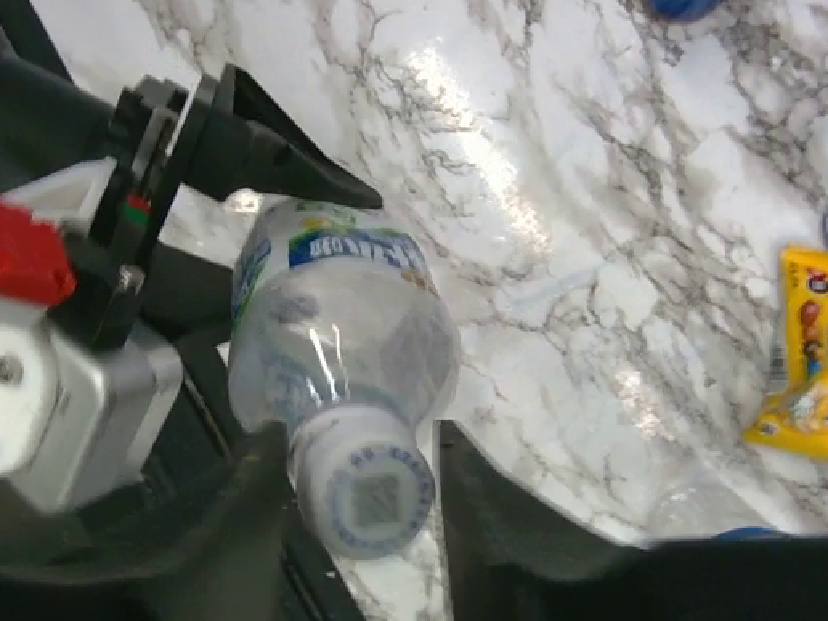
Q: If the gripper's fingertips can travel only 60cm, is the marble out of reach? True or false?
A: false
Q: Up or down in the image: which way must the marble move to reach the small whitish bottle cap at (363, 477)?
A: down
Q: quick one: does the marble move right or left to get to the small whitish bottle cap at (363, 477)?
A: left
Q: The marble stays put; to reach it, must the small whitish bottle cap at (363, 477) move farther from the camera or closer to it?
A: farther
